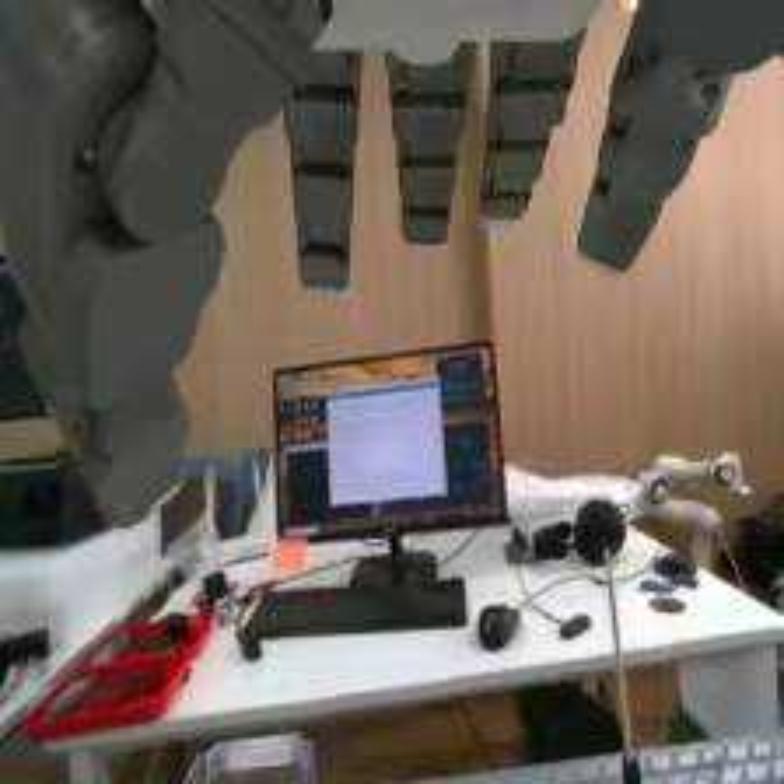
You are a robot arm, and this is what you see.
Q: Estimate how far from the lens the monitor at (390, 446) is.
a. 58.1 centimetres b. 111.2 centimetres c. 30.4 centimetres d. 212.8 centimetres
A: b
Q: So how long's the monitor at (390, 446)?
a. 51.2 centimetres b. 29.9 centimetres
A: a
